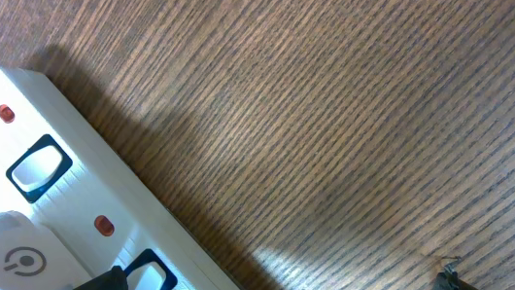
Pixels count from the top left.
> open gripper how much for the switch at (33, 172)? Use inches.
From the image, the width of the switch at (33, 172) is estimated at 0.5 in.
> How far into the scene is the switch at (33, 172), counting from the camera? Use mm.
The switch at (33, 172) sits 108 mm from the camera.
